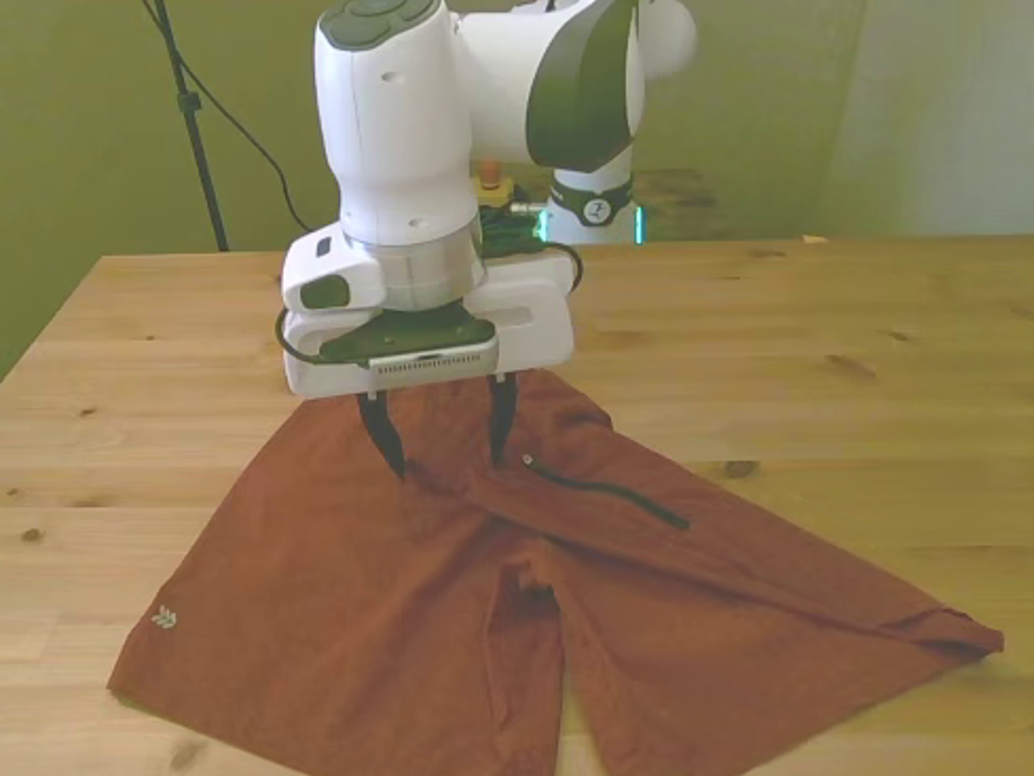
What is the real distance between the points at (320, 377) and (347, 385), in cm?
2.4
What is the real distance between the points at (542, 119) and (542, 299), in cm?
12.0
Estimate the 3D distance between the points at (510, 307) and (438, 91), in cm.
16.3
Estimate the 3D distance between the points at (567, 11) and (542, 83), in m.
0.059
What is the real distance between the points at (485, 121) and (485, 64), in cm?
3.4
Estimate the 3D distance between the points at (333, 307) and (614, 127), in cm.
20.7
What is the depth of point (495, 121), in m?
0.512
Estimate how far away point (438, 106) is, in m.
0.454
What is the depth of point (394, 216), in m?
0.482
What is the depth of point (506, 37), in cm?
50.5
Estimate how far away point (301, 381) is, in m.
0.568
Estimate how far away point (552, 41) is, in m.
0.493
